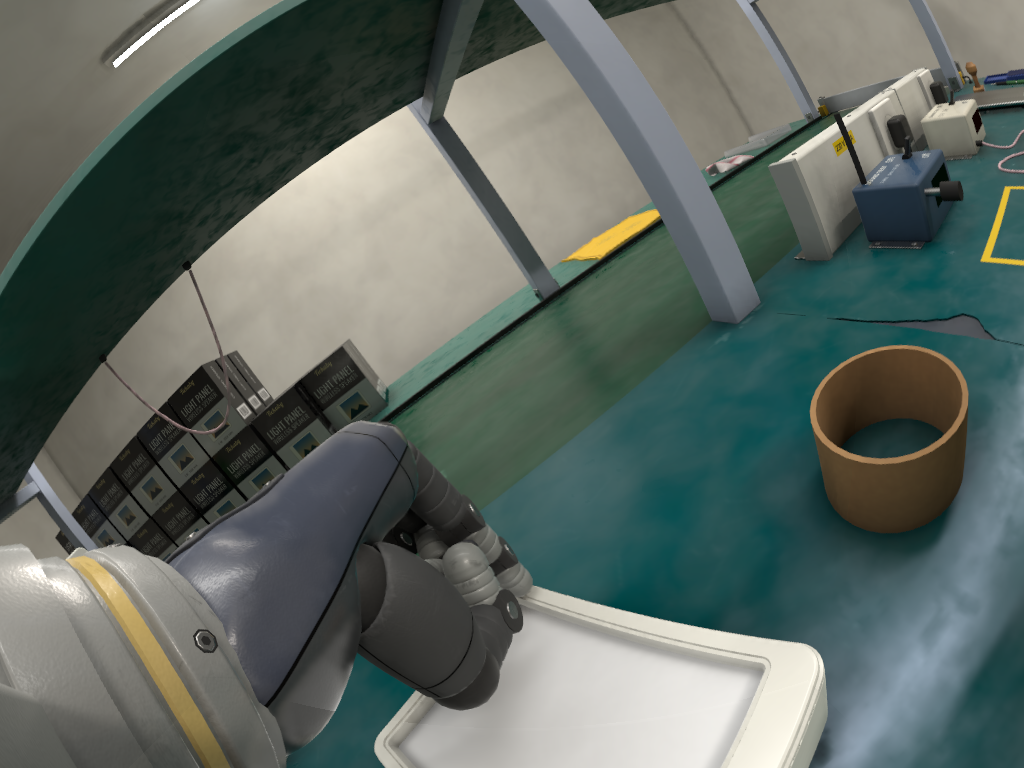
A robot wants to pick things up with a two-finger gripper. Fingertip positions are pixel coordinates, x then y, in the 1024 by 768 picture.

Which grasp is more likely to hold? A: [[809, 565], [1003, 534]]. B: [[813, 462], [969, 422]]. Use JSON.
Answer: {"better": "B", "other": "misses"}

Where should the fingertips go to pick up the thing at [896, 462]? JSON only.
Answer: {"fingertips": [[813, 454], [972, 432]]}

